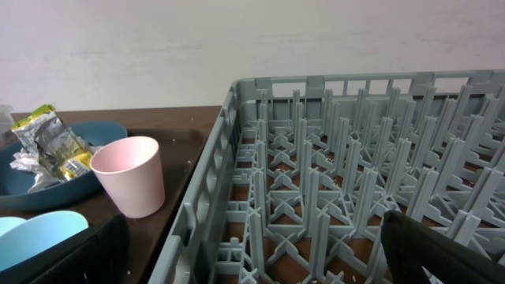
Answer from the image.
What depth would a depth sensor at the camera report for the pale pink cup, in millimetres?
333 mm
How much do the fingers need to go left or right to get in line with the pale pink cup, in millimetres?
Left 161 mm
